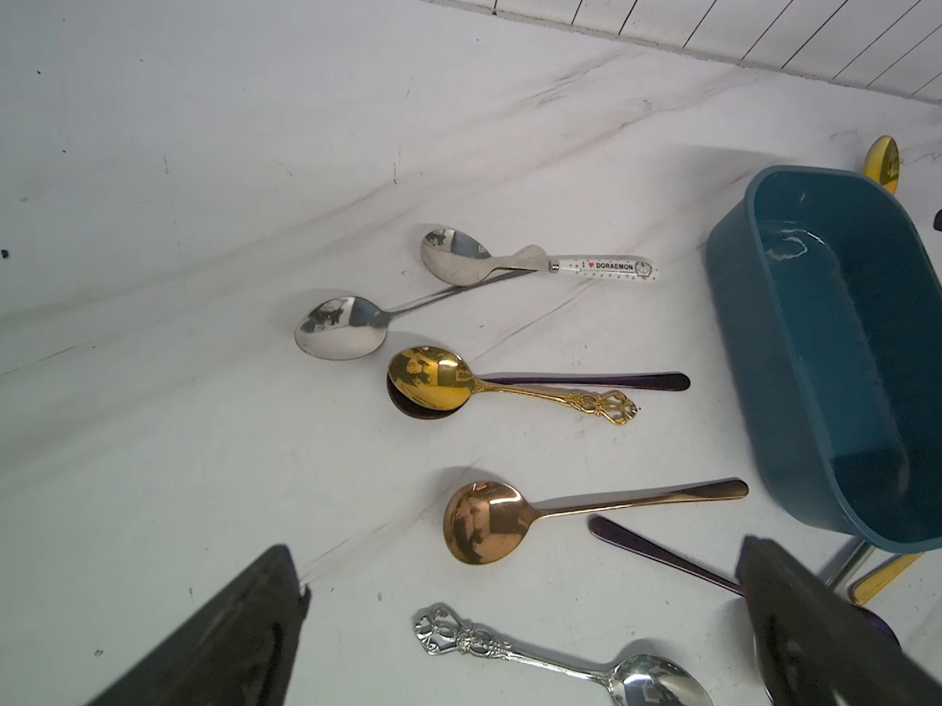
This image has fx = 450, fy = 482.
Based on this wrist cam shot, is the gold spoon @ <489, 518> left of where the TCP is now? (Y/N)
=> Y.
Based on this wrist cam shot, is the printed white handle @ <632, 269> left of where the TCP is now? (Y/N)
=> N.
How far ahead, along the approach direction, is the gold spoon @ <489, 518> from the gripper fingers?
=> Approx. 11.0cm.
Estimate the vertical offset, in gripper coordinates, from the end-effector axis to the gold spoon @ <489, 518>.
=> Down: 12.3cm.
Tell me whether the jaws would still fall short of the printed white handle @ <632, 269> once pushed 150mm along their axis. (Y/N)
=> Y.
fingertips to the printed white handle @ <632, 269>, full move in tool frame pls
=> Right: 9.0cm; down: 4.2cm; forward: 24.6cm.
